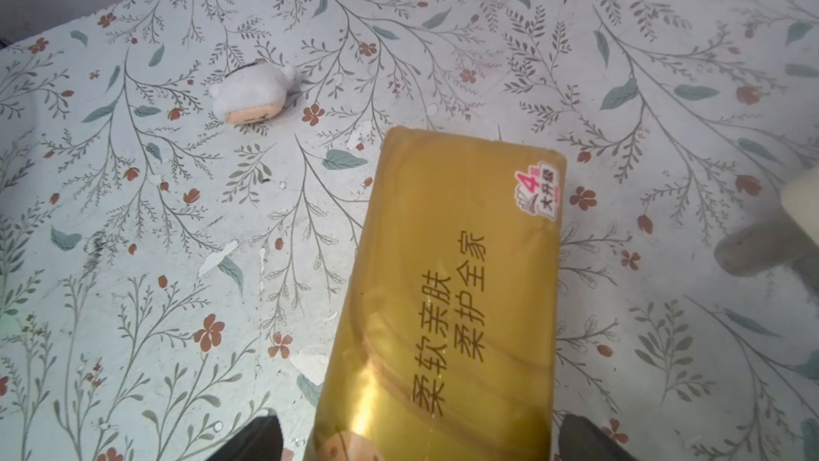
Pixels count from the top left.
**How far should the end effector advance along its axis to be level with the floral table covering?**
Around 13.7 centimeters to go.

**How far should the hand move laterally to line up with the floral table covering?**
Estimate: 17.1 centimeters to the left.

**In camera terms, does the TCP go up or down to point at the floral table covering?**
Up, in its own frame.

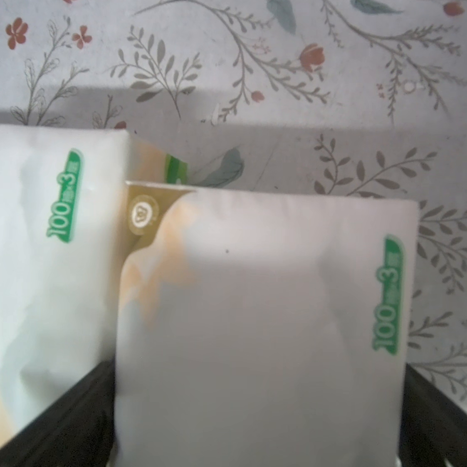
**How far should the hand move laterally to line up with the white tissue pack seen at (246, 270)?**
Estimate: 0.2 centimeters to the left.

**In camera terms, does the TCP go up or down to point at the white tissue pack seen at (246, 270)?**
Up, in its own frame.

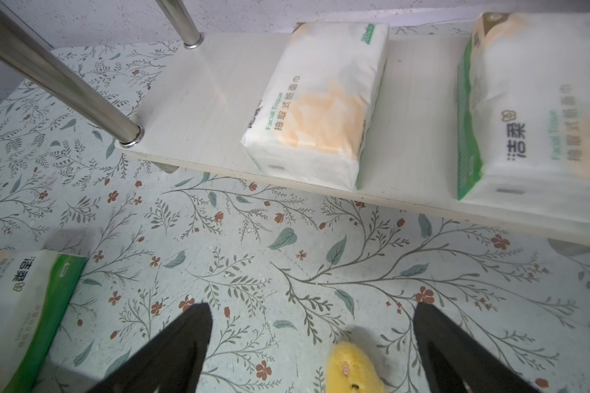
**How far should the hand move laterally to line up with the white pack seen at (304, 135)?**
Estimate: 0.6 centimeters to the left.

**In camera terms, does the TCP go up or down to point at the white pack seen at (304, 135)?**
Up, in its own frame.

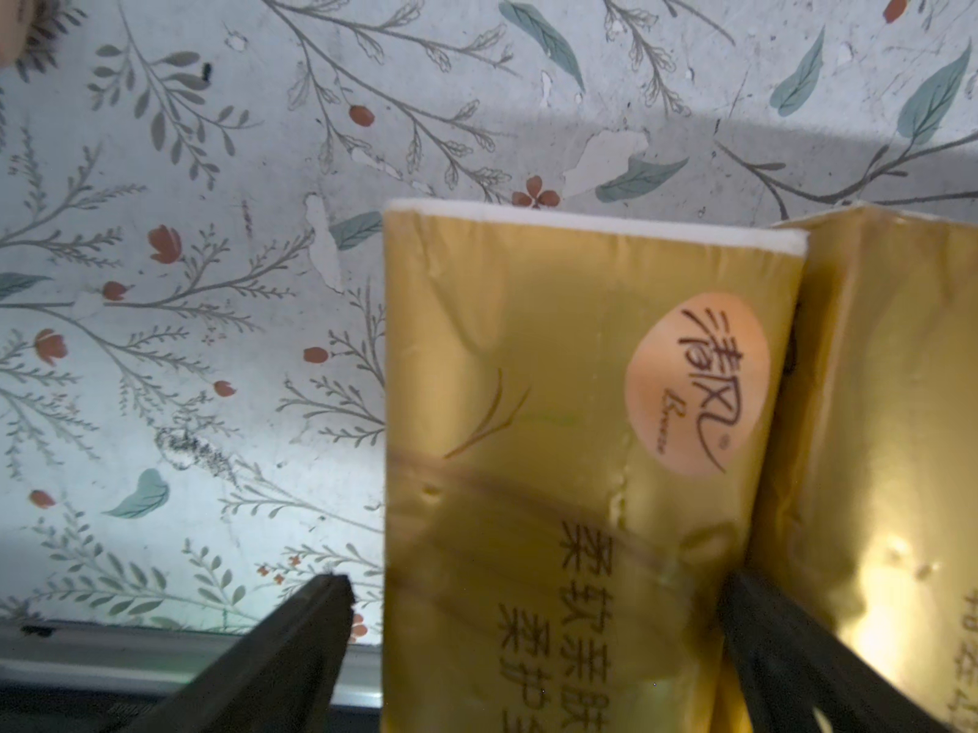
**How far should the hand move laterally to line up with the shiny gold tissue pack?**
Estimate: 7.6 centimeters to the right.

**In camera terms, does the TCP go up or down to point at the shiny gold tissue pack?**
Up, in its own frame.

